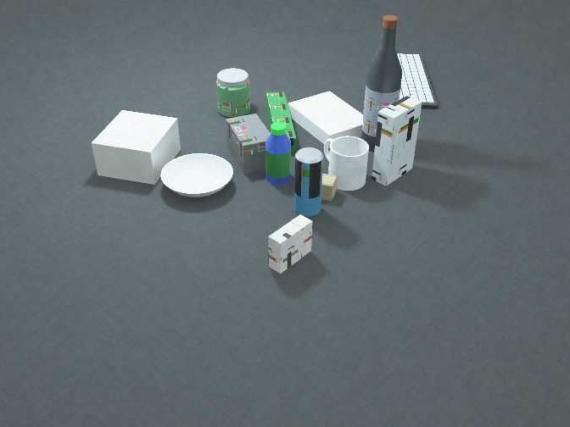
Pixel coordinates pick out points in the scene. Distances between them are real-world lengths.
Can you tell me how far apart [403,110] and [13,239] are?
785 millimetres

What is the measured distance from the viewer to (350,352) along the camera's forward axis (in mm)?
1048

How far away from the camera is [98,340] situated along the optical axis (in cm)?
106.9

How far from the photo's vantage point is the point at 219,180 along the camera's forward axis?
1407 mm

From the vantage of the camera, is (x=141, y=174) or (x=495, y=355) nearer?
(x=495, y=355)

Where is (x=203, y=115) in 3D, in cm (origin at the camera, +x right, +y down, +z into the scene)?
(-19.9, -23.9, 163.7)

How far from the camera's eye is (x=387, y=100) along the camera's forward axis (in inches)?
56.33

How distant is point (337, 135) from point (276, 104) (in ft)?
0.606

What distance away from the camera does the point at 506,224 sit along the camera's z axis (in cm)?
130.6

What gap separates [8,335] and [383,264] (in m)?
0.639

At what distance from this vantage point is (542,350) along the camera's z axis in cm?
105.2

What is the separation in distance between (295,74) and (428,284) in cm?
84.9

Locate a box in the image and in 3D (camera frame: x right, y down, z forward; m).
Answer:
(326, 117), at (0.098, -0.226, 1.565)

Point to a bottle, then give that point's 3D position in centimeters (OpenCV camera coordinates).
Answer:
[382, 80], at (20.5, -28.0, 140.4)

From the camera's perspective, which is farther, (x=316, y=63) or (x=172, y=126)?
(x=316, y=63)

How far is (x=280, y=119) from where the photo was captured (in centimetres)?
154.5

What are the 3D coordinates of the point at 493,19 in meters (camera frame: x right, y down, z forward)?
(0.680, -0.636, 2.159)

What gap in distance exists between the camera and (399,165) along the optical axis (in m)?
1.411

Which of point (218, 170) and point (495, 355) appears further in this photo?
point (218, 170)
